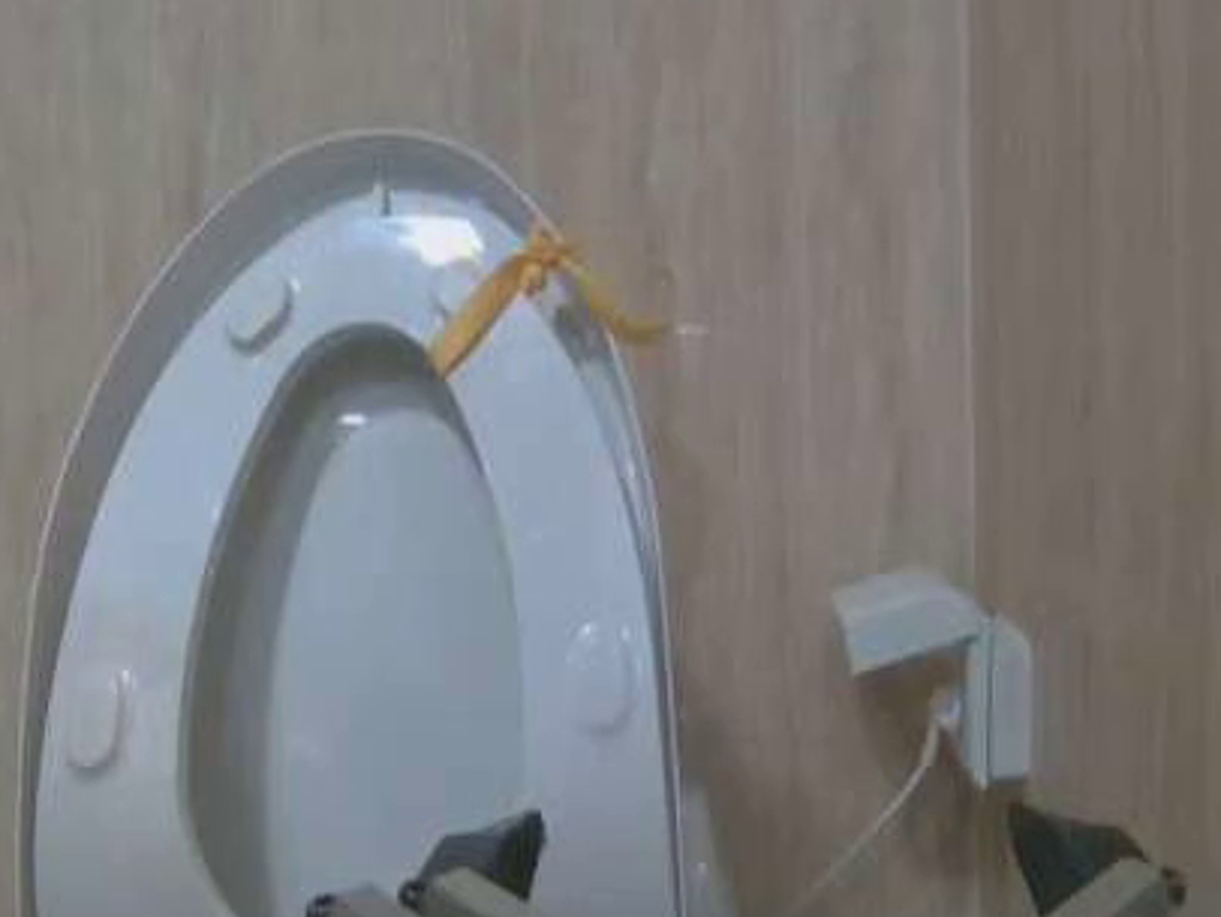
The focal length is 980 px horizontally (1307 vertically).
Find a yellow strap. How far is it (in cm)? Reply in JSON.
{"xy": [524, 272], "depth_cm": 60.3}
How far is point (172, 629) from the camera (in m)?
0.569
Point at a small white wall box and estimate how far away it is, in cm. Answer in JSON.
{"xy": [897, 617], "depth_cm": 81.9}
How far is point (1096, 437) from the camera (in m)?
0.676
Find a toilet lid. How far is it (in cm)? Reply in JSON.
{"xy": [350, 617], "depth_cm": 62.6}
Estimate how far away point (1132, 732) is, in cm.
63.3
